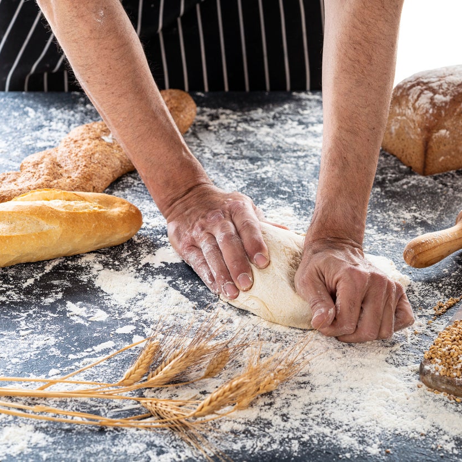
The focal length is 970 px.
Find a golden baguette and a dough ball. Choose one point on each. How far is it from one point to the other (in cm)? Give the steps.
Golden baguette: at (29, 232), depth ~ 105.9 cm
Dough ball: at (282, 281), depth ~ 100.2 cm
Offset across the image ~ 27.8 cm
Depth offset = 105.9 - 100.2 = 5.7 cm
Straight-line distance = sqrt(offset across the image**2 + depth offset**2) = sqrt(27.8**2 + 5.7**2) = 28.4 cm
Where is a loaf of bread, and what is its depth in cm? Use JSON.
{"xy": [73, 162], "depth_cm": 122.5}
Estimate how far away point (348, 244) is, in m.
1.02
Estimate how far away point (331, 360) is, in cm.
94.7
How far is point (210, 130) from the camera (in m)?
1.40
